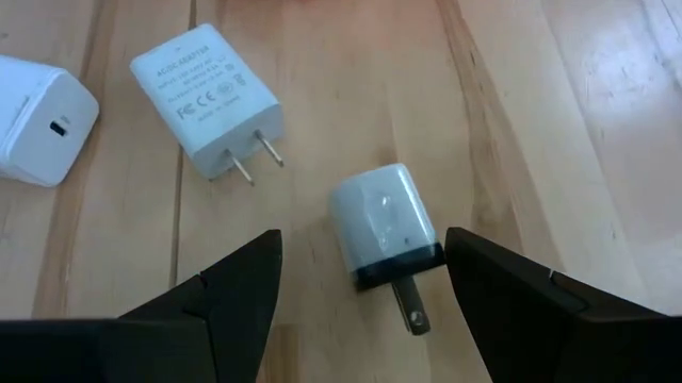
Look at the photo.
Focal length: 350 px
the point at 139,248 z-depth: 13.4 cm
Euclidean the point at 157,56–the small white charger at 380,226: 10.1 cm
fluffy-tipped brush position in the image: not in view
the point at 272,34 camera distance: 16.0 cm
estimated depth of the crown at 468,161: crown not found
